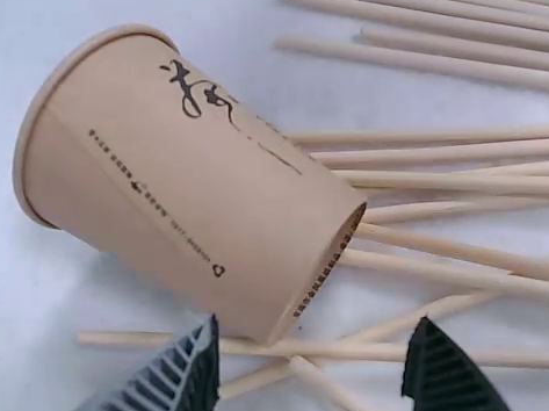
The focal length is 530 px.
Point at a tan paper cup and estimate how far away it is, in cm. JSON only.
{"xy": [139, 158], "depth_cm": 12.3}
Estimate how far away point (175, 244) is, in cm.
12.4
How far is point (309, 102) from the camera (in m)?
0.193
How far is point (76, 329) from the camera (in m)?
0.183
